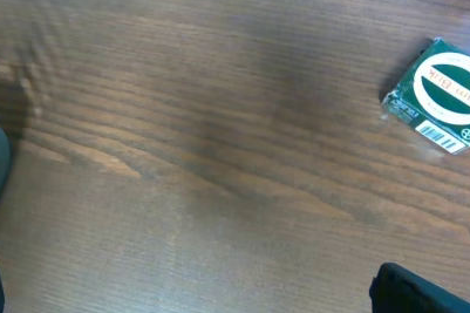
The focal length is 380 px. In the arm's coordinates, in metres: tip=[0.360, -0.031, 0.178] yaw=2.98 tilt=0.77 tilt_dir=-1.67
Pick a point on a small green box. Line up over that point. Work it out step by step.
Small green box: pixel (451, 92)
Going straight down, the gripper lands at: (197, 279)
Offset right in the image ≈ 0.185 m
Offset up in the image ≈ 0.129 m
Image right, in the arm's axes = (cos(yaw), sin(yaw)) = (cos(2.98), sin(2.98)) = (-0.987, 0.161)
Image up, in the arm's axes = (-sin(yaw), cos(yaw)) = (-0.161, -0.987)
Move = offset right × image right + offset up × image up = 0.185 × (-0.987, 0.161) + 0.129 × (-0.161, -0.987) = (-0.203, -0.098) m
Target = tip + move = (0.360, -0.031) + (-0.203, -0.098) = (0.157, -0.129) m
Length of the move = √((-0.203)² + (-0.098)²) = 0.225 m
Lined up already (within 0.02 m)? 0.225 ≥ 0.02, so no
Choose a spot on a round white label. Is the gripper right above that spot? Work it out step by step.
Round white label: pixel (451, 58)
Going straight down, the gripper lands at: (197, 279)
Offset right in the image ≈ 0.189 m
Offset up in the image ≈ 0.156 m
Image right, in the arm's axes = (cos(yaw), sin(yaw)) = (cos(2.98), sin(2.98)) = (-0.987, 0.161)
Image up, in the arm's axes = (-sin(yaw), cos(yaw)) = (-0.161, -0.987)
Move = offset right × image right + offset up × image up = 0.189 × (-0.987, 0.161) + 0.156 × (-0.161, -0.987) = (-0.212, -0.124) m
Target = tip + move = (0.360, -0.031) + (-0.212, -0.124) = (0.148, -0.155) m
Length of the move = √((-0.212)² + (-0.124)²) = 0.246 m
Lined up (within 0.02 m)? 0.246 ≥ 0.02, so no
